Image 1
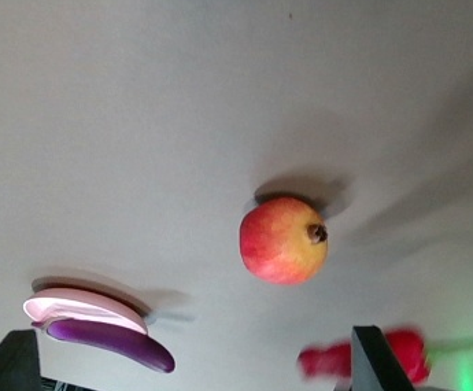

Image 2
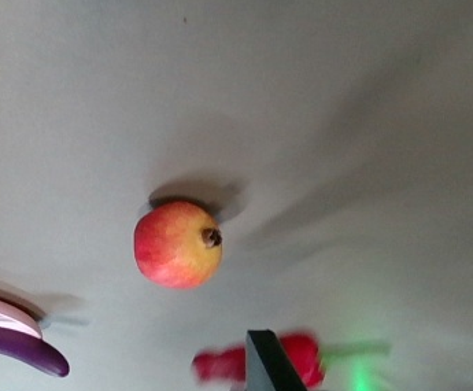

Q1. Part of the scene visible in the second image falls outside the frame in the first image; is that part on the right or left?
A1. right

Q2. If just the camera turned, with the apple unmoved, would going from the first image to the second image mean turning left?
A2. no

